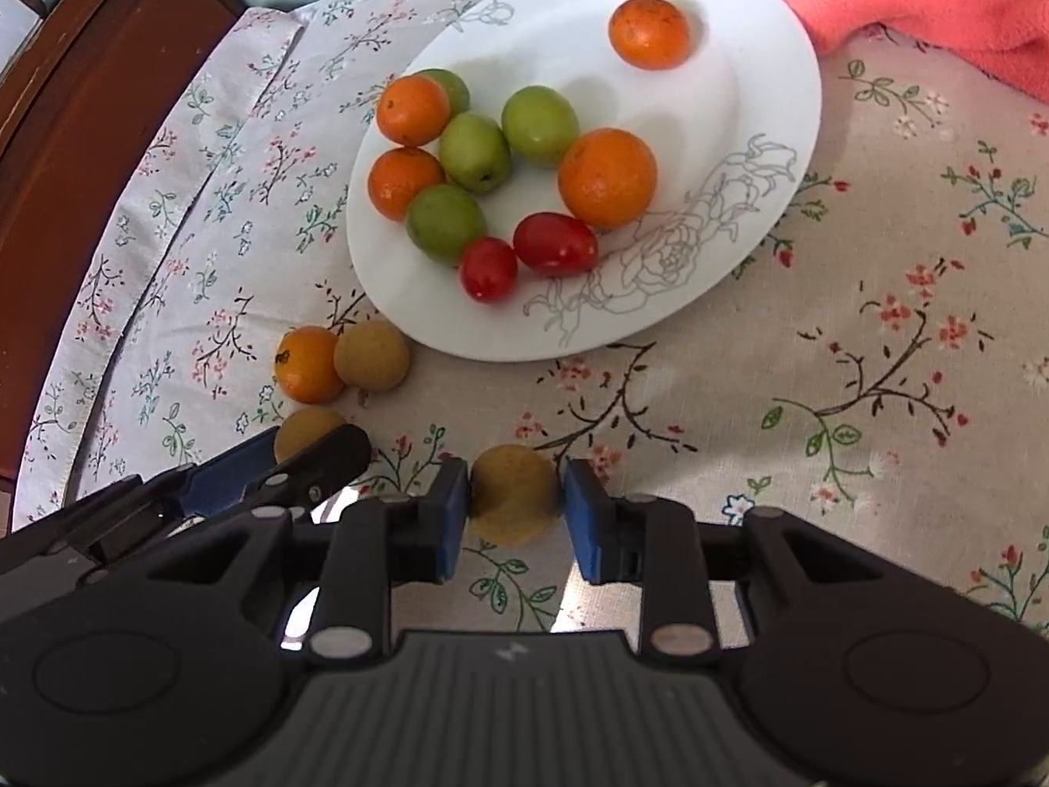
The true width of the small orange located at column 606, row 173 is 3.1 centimetres.
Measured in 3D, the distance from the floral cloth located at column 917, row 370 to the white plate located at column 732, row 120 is 10.2 centimetres.
